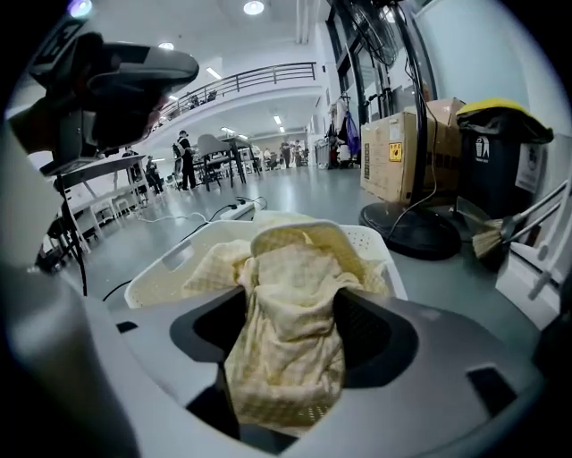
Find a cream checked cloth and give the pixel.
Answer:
(292, 309)

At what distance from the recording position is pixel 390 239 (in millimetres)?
350

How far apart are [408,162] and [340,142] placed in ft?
8.227

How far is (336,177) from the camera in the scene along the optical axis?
5.423 ft

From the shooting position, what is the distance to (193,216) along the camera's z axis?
3.010 feet

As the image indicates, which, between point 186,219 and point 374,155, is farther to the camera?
point 186,219

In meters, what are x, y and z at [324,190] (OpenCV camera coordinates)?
(0.310, -0.277, 1.102)

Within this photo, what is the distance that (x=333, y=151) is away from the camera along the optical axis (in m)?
2.779

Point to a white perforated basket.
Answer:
[176,262]

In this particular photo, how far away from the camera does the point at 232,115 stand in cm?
423.5

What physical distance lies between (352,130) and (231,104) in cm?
431.3

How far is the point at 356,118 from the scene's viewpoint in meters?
2.217

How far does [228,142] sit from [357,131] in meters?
2.444

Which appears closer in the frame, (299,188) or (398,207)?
(398,207)

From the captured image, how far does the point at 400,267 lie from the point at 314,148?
4.983 m

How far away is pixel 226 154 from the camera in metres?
1.823

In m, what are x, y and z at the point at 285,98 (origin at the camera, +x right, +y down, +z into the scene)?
(-0.088, -4.350, 3.752)

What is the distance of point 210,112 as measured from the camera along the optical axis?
3.728 metres

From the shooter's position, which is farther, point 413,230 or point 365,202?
point 365,202
